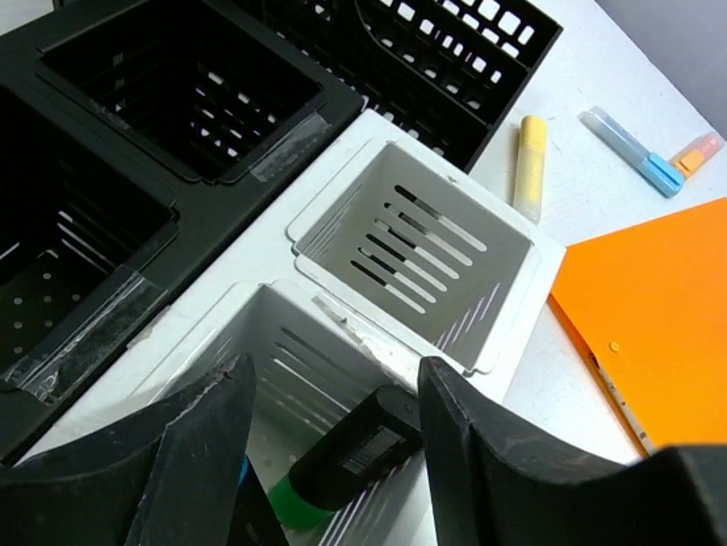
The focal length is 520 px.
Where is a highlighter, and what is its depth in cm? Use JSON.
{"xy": [534, 126], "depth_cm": 45.1}
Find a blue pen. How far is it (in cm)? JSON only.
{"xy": [650, 165], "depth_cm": 49.7}
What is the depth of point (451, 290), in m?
0.262
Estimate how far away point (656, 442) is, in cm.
34.4
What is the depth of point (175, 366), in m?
0.146
